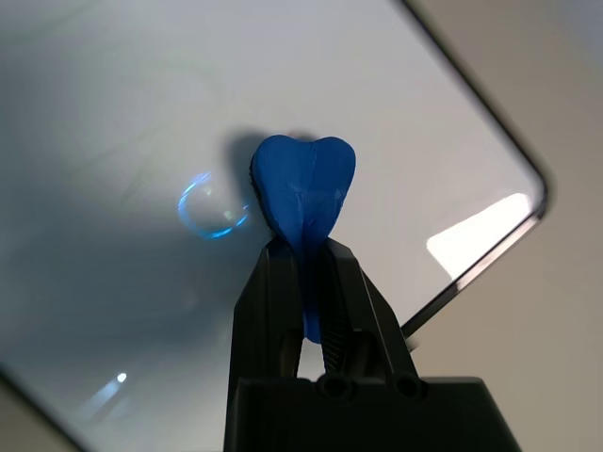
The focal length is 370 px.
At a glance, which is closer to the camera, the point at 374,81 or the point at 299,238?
the point at 299,238

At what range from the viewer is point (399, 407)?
6.4cm

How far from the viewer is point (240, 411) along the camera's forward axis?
6.1cm

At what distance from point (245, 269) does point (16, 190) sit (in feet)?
0.317

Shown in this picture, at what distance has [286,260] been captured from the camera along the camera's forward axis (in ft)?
0.357

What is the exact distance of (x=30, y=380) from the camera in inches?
6.01

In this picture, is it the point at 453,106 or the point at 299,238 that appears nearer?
the point at 299,238

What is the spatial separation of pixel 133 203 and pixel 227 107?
0.057 m

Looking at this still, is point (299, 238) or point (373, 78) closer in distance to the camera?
point (299, 238)

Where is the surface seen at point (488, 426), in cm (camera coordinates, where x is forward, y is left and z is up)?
(6.3, -3.3, -3.4)

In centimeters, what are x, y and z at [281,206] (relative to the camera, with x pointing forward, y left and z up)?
(12.6, 0.5, 0.6)

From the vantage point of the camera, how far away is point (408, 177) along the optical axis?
0.593 ft

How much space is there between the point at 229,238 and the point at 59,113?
8.4 cm

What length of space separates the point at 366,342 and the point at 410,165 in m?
0.117

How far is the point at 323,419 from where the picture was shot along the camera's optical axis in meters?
0.061

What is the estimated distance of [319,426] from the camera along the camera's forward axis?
6.0 centimetres

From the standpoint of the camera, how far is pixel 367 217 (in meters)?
0.177

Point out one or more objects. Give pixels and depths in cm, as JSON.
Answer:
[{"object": "eraser", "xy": [303, 188], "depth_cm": 12.9}, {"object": "whiteboard", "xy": [114, 113], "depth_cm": 15.0}]
